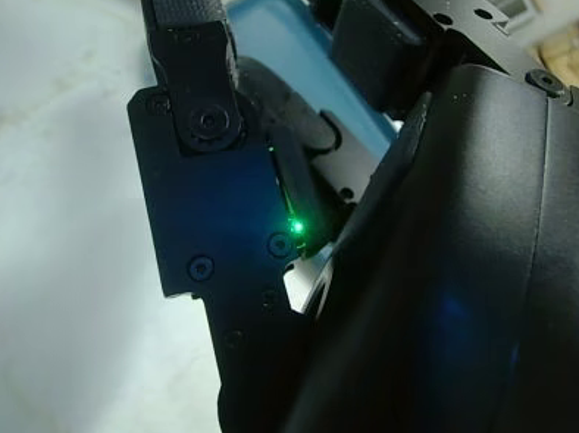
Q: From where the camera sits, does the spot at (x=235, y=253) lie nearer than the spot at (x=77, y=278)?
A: Yes
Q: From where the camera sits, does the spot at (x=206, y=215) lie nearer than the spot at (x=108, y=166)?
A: Yes
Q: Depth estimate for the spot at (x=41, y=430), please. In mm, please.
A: 144mm
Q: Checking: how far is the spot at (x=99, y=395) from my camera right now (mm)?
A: 157mm
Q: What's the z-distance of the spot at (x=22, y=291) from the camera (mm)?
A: 149mm
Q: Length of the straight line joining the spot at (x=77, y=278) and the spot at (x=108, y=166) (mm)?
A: 45mm
